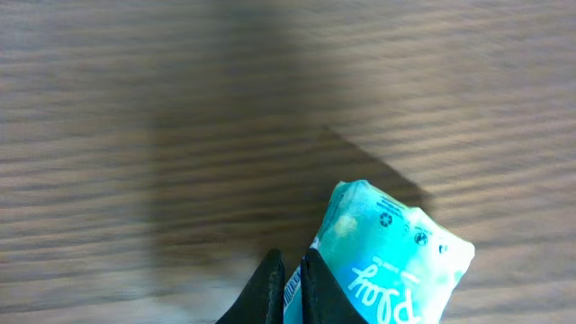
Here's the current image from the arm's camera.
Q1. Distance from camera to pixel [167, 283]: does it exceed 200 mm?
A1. No

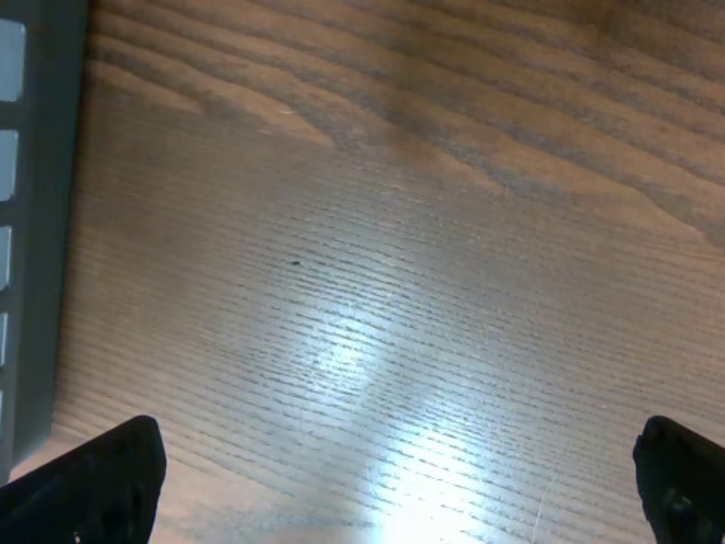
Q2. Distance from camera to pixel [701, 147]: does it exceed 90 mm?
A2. Yes

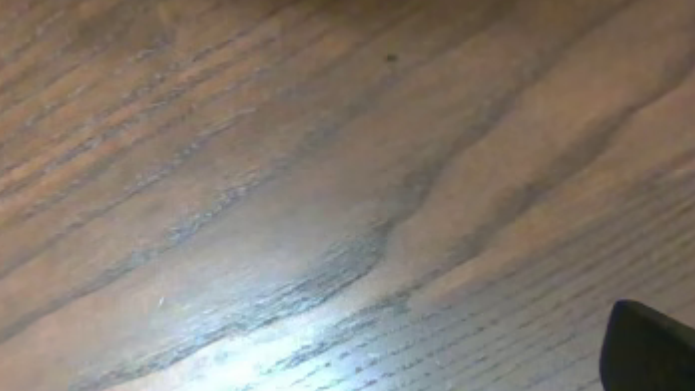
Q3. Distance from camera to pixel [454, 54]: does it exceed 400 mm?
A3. No

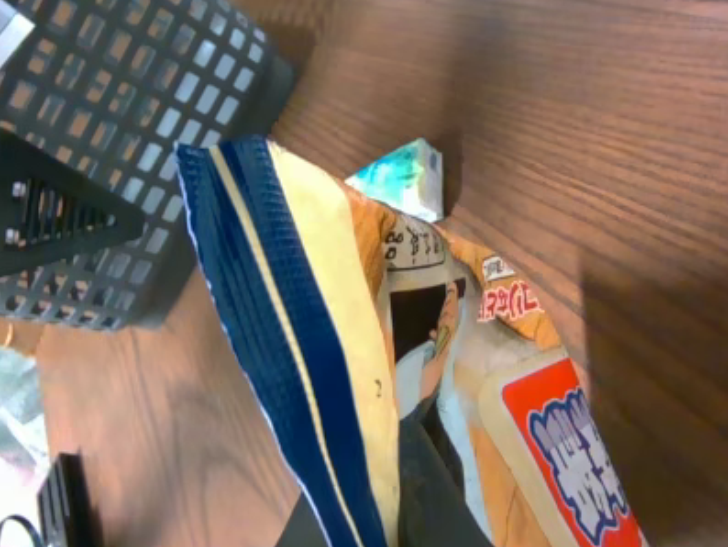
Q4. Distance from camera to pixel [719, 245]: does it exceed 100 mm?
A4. Yes

